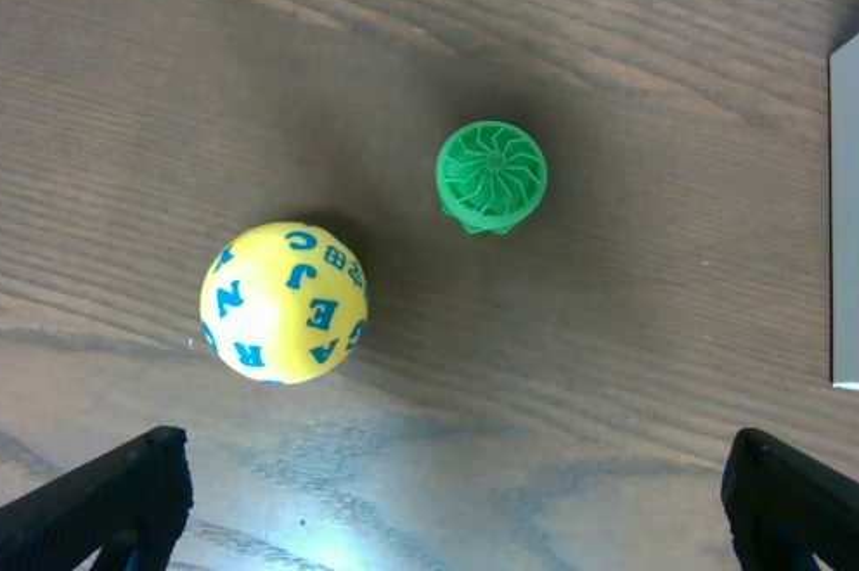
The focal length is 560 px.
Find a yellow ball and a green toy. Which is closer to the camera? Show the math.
Yellow ball: at (284, 286), depth: about 20.4 cm
Green toy: at (492, 175), depth: about 25.7 cm
Compare the depths: 20.4 < 25.7
Closer to the camera: yellow ball
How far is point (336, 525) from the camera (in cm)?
24.7
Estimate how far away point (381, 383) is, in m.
0.26
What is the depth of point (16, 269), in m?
0.26
